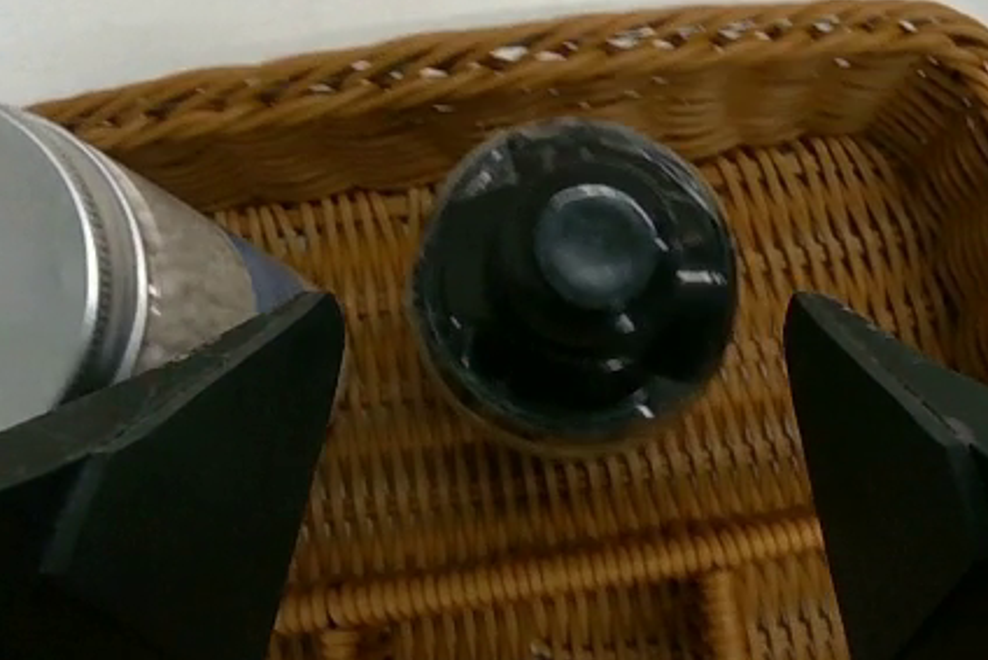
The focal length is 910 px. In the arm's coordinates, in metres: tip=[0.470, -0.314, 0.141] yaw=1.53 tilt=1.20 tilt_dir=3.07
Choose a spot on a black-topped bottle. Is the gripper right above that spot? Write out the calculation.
Black-topped bottle: pixel (572, 295)
Spot straight below the gripper: (560, 314)
Offset right in the picture ≈ 0.001 m
Offset up in the picture ≈ 0.000 m
Picture right, in the arm's axes = (cos(yaw), sin(yaw)) = (cos(1.53), sin(1.53)) = (0.041, 0.999)
Picture up, in the arm's axes = (-sin(yaw), cos(yaw)) = (-0.999, 0.041)
Move = offset right × picture right + offset up × picture up = 0.001 × (0.041, 0.999) + 0.000 × (-0.999, 0.041) = (0.000, 0.001) m
Goal = tip + move = (0.470, -0.314) + (0.000, 0.001) = (0.470, -0.313) m
Length of the move = √(0.000² + 0.001²) = 0.001 m
Lined up (within 0.02 m)? 0.001 < 0.02, so yes
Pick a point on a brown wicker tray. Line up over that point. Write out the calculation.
Brown wicker tray: pixel (509, 567)
Spot straight below the gripper: (560, 314)
Offset right in the picture ≈ -0.008 m
Offset up in the picture ≈ -0.042 m
Picture right, in the arm's axes = (cos(yaw), sin(yaw)) = (cos(1.53), sin(1.53)) = (0.041, 0.999)
Picture up, in the arm's axes = (-sin(yaw), cos(yaw)) = (-0.999, 0.041)
Move = offset right × picture right + offset up × picture up = -0.008 × (0.041, 0.999) + (-0.042) × (-0.999, 0.041) = (0.042, -0.010) m
Goal = tip + move = (0.470, -0.314) + (0.042, -0.010) = (0.512, -0.324) m
Length of the move = √(0.042² + (-0.010)²) = 0.043 m
Lined up before the move (within 0.02 m)? 0.043 ≥ 0.02, so no
